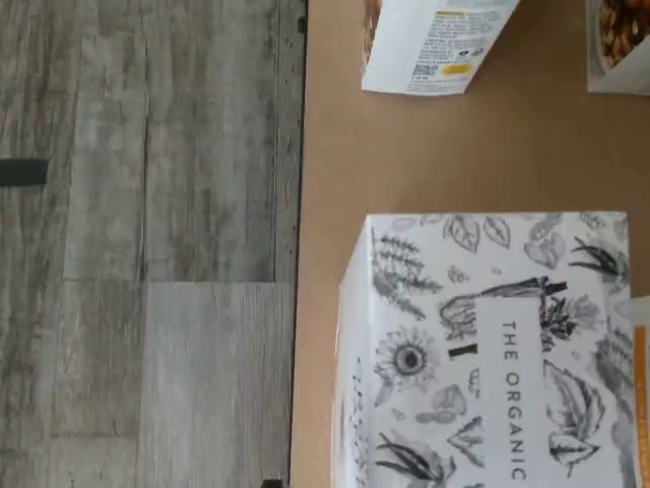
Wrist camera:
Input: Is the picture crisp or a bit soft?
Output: A bit soft and grainy
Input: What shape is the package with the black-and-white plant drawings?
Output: Box-shaped, with rectangular faces
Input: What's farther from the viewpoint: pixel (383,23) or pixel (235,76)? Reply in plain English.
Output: Of pixel (383,23) and pixel (235,76), the one farther from the camera is pixel (235,76).
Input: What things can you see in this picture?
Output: A white box with plant drawings, parts of a few other packages, a tan surface and a grey wood-look floor.
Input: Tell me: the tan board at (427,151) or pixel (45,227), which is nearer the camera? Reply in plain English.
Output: Between the tan board at (427,151) and pixel (45,227), the one that comes first in depth is the tan board at (427,151).
